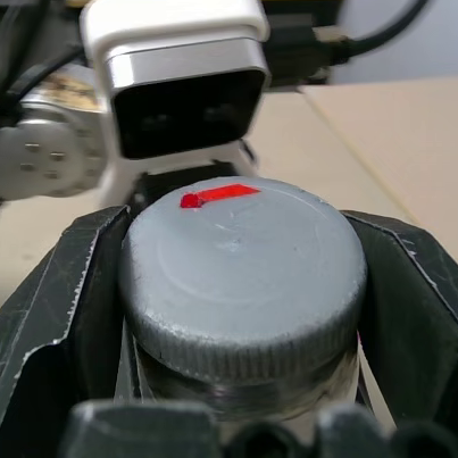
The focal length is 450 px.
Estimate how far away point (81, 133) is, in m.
0.210
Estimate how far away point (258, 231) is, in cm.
9.0
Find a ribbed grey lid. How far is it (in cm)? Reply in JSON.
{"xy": [243, 264], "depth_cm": 8.2}
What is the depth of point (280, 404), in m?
0.075
